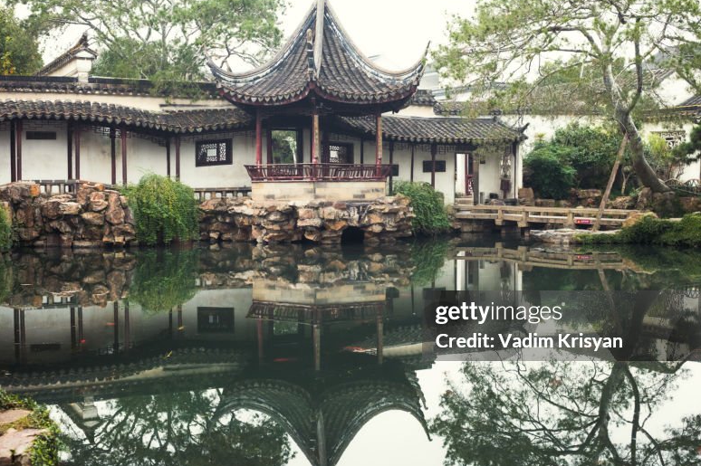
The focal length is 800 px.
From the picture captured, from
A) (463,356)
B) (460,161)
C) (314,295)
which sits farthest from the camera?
(460,161)

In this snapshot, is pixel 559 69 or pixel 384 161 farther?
pixel 384 161

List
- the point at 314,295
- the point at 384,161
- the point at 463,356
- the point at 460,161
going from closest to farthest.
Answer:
the point at 463,356, the point at 314,295, the point at 384,161, the point at 460,161

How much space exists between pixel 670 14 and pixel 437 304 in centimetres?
1072

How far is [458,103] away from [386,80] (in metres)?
3.65

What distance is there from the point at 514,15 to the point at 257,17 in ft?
38.1

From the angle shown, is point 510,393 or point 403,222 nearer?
point 510,393

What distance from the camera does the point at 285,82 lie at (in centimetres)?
2026

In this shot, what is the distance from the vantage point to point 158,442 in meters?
5.45

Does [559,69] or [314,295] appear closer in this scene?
[314,295]

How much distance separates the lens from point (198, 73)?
86.9 ft

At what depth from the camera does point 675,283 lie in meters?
12.4

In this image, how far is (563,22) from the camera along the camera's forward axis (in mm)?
18278

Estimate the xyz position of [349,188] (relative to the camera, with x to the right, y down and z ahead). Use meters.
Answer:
(-0.04, -1.11, 20.05)

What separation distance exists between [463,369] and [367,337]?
4.80 feet

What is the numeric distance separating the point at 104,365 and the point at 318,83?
1272 cm

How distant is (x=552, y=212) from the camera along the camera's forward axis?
72.7 ft

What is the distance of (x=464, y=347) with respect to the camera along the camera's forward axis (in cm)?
851

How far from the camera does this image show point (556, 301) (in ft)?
35.6

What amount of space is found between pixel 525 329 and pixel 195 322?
3831 millimetres

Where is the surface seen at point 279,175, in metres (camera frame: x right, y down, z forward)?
(-1.77, -1.42, 19.88)

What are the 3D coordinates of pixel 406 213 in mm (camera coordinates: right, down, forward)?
(1393, -501, 20190)

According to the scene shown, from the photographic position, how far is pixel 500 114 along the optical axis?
2672cm
